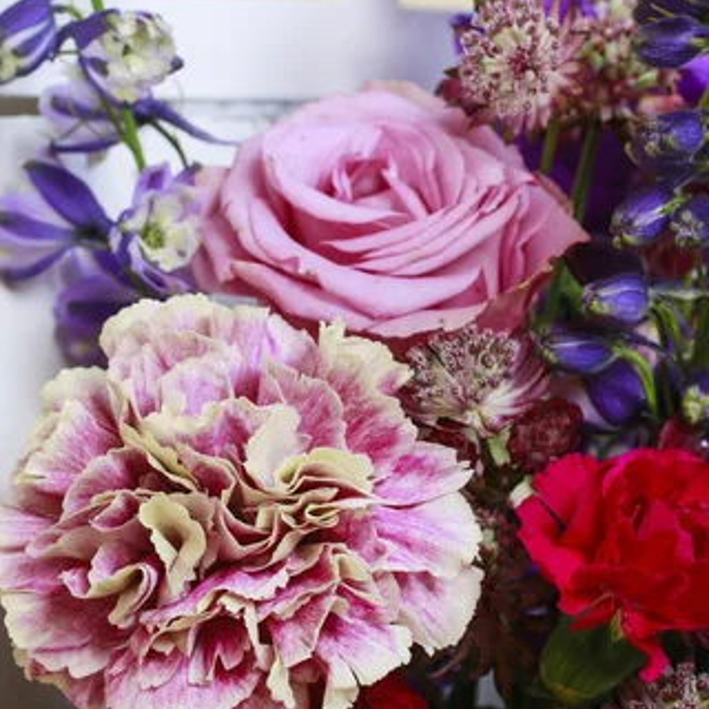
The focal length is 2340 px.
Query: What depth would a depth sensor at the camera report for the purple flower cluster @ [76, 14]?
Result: 40.2 cm
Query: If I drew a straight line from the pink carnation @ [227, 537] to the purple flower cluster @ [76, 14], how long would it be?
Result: 10.5 cm
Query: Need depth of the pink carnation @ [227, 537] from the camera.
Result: 34.3 cm
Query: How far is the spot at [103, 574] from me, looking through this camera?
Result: 34.2 cm
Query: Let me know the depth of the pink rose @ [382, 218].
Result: 39.1 cm
